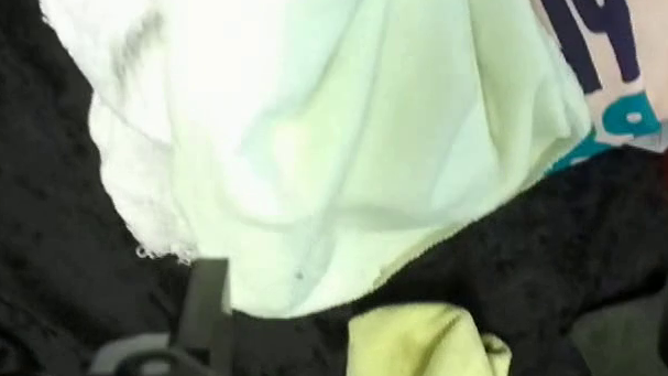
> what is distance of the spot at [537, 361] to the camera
Looking through the camera, the spot at [537, 361] is about 17.7 inches away.
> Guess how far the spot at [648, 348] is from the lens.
The spot at [648, 348] lies at roughly 16.2 inches from the camera.
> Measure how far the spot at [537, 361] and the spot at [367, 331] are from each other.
Between the spot at [537, 361] and the spot at [367, 331], the distance is 4.1 inches.
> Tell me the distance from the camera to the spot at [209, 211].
The spot at [209, 211] appears at a camera distance of 10.8 inches.
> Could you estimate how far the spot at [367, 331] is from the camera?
The estimated depth of the spot at [367, 331] from the camera is 16.2 inches.
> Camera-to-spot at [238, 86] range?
The spot at [238, 86] appears at a camera distance of 9.6 inches.
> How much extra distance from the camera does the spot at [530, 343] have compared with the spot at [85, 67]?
Relative to the camera, the spot at [530, 343] is deeper than the spot at [85, 67] by 5.4 inches.
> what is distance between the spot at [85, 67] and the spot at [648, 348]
distance from the spot at [85, 67] to the spot at [648, 348] is roughly 11.8 inches
